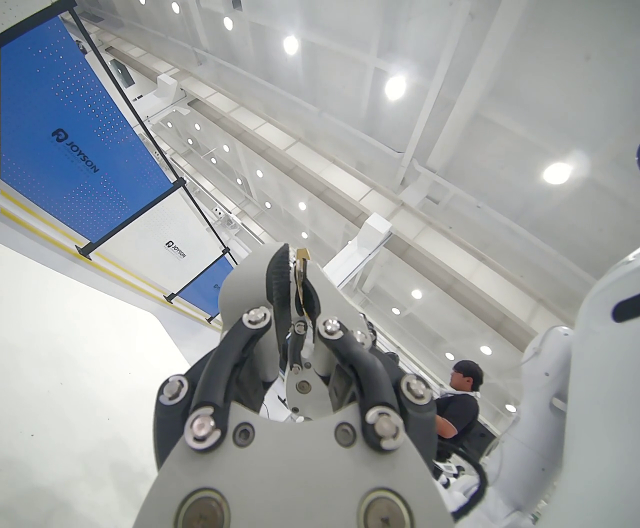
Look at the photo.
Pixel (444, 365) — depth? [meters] 6.439 meters
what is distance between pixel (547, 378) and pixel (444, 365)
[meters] 7.416 meters
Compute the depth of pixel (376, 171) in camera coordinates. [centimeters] 539.3 centimeters
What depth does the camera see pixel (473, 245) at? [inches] 188.8 inches
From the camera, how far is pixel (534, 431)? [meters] 0.364 meters
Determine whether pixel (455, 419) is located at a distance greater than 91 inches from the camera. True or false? false
